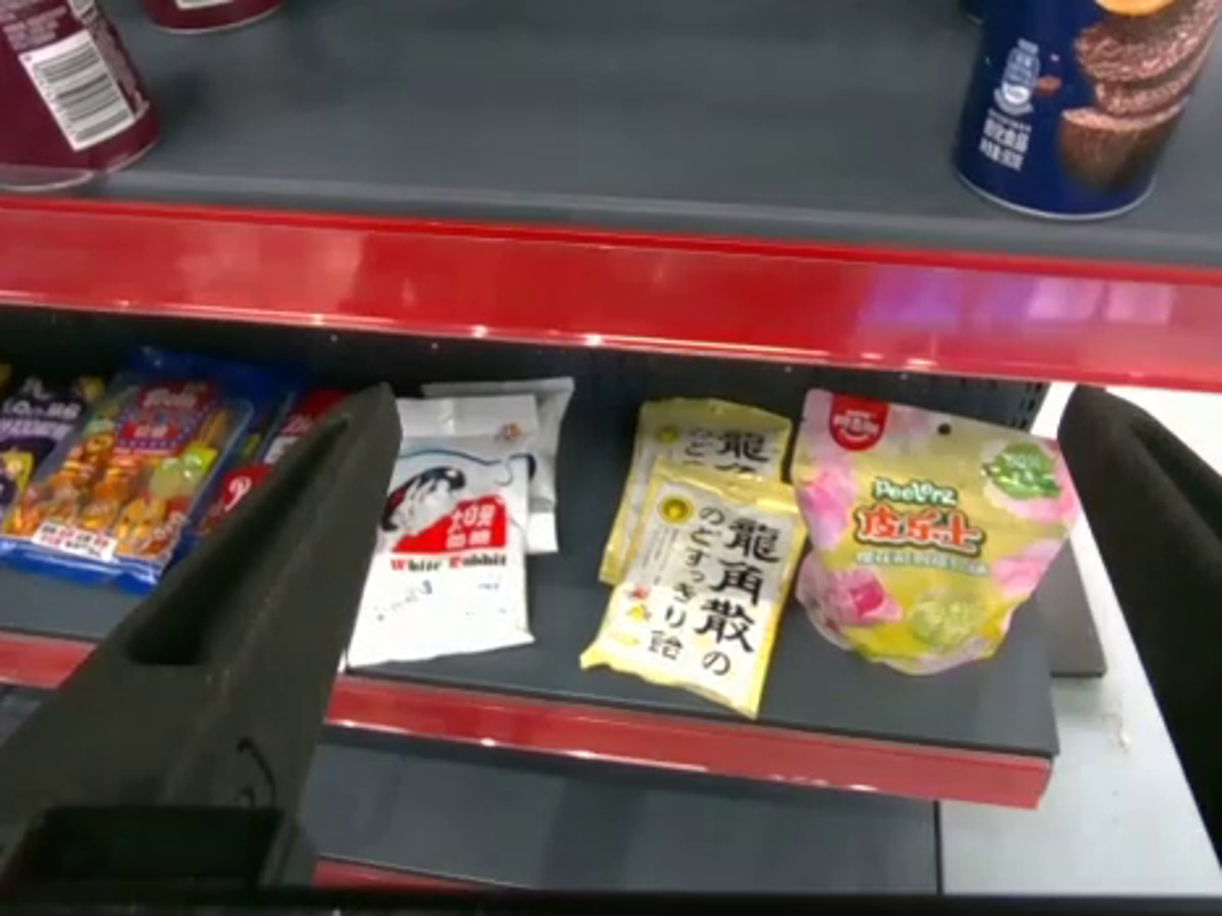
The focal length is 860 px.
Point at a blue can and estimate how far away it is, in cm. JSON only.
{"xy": [1089, 79], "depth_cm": 24.4}
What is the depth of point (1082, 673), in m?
1.17
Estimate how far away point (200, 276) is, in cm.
30.7
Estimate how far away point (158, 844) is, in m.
0.06
